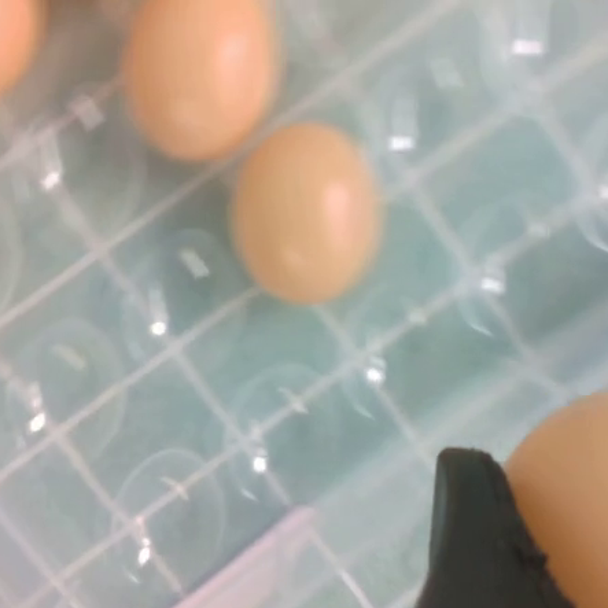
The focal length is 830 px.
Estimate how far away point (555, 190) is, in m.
0.272
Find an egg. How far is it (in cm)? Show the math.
Location: (308, 213)
Edge pixels: (306, 124), (306, 304)
Size in the image = 304 − 124 = 180 px
Physical size ≈ 5.1 cm
Depth = focal length × physical size / size in the image = 830 × 5.1 / 180 = 23.5 cm
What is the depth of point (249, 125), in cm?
23.4
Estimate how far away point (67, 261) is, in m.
0.268
